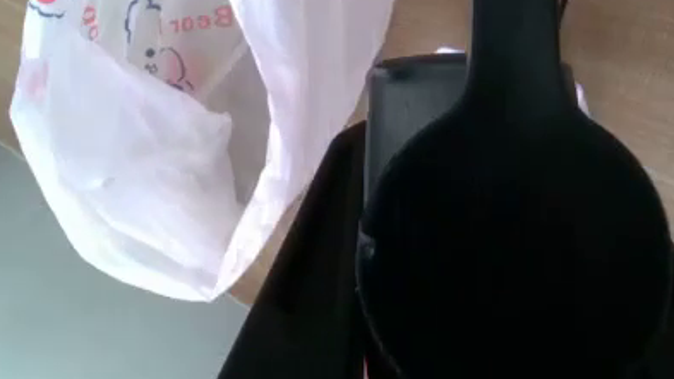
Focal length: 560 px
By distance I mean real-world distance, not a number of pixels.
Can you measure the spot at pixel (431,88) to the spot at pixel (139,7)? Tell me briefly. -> Just about 38.0 cm.
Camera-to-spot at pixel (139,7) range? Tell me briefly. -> It's 42.5 cm away.
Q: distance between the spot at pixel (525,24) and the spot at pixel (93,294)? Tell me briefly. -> It comes to 158.3 cm.
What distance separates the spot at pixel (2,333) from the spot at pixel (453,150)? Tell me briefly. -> I'd say 180.6 cm.
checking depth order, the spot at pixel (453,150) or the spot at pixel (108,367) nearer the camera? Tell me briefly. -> It's the spot at pixel (453,150).
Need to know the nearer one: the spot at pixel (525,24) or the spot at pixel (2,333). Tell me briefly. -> That's the spot at pixel (525,24).
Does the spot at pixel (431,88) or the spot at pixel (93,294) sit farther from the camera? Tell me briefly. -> It would be the spot at pixel (93,294).
